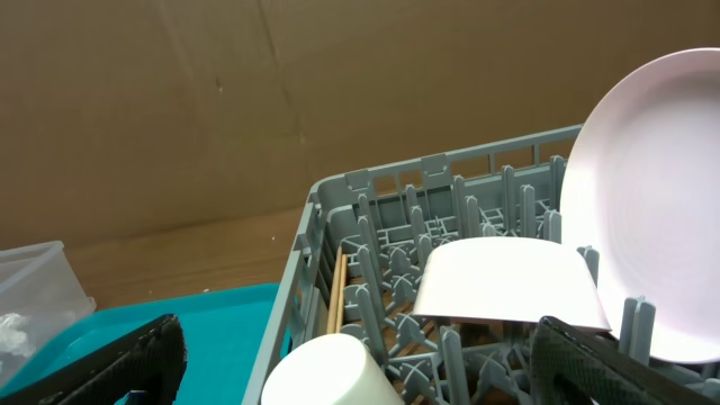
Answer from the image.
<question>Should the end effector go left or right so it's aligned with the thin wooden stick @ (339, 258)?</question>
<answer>With respect to the fingers, the thin wooden stick @ (339, 258) is located on the left.</answer>
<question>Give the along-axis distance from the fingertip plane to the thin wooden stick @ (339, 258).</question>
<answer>Looking down the gripper's axis, the fingertips are behind the thin wooden stick @ (339, 258) by 28.6 cm.</answer>
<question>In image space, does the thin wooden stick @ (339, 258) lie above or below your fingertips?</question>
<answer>In the image, the thin wooden stick @ (339, 258) is above the fingertips.</answer>
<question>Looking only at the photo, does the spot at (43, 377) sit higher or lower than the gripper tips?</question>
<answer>In the photo, the spot at (43, 377) appears lower than the gripper tips.</answer>
